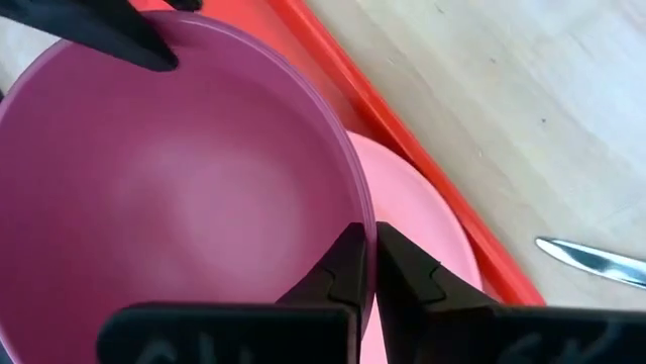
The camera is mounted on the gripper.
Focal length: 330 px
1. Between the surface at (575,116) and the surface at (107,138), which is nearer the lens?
The surface at (107,138)
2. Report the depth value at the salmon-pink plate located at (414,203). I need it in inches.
8.4 inches
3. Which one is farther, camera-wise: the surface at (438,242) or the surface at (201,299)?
The surface at (438,242)
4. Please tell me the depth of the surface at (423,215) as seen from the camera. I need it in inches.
8.4 inches
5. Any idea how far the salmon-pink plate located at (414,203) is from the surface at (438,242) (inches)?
1.2 inches
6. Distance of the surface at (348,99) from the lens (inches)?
9.2 inches
